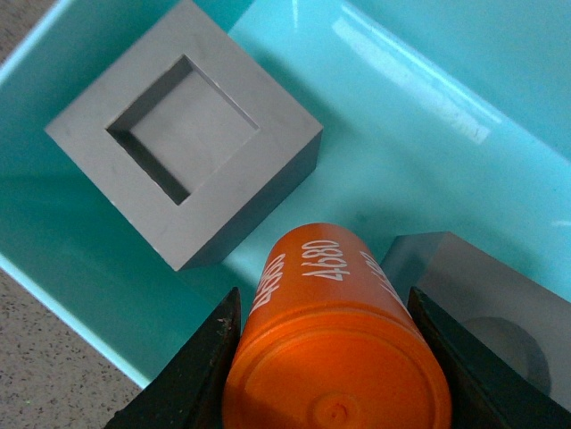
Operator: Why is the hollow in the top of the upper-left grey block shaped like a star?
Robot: It isn't a star; the hollow in that block is square.
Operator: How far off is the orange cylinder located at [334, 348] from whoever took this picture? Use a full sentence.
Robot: The camera depth at the orange cylinder located at [334, 348] is 2.6 in.
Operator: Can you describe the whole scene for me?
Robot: A teal container with two grey blocks in it rests on a speckled surface. One block has a square hollow and the other has a round feature on its face. In front of them, an orange object with pale printing sits between dark gripper fingers.
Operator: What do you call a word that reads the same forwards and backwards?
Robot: It is called a palindrome.
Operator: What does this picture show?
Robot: Black gripper fingers are around a rounded orange object with pale printed markings, above a teal container holding two grey blocks.
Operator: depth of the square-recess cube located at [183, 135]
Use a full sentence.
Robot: The z-distance from the camera to the square-recess cube located at [183, 135] is 6.8 in.
